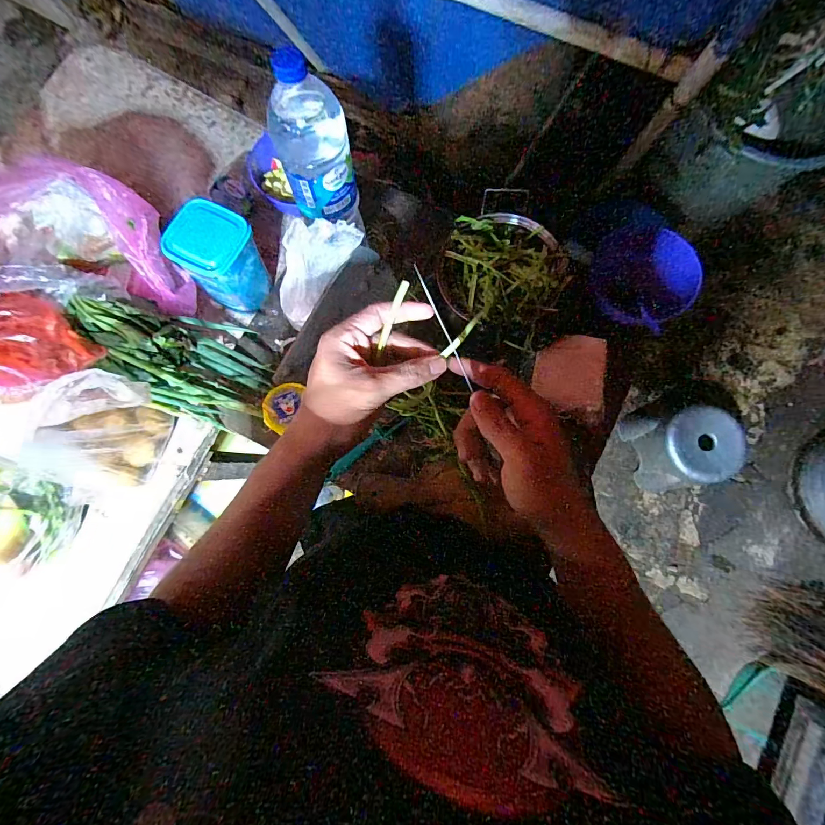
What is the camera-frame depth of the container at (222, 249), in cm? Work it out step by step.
Edge pixels: (176, 212), (268, 295)
True span parallel to the image plane ≈ 18.6 cm
Span in pixels = √((268 − 176)² + (295 − 212)²) = 124 px
Focal length ≈ 400 px
Depth = focal length × true span ÷ span in pixels = 400 × 18.6 ÷ 124 = 60.0 cm
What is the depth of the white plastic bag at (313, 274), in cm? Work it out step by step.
Edge pixels: (353, 222), (285, 318)
True span parallel to the image plane ≈ 15.1 cm
Span in pixels = √((353 − 285)² + (318 − 222)²) = 118 px
Depth = focal length × true span ÷ span in pixels = 400 × 15.1 ÷ 118 = 51.2 cm
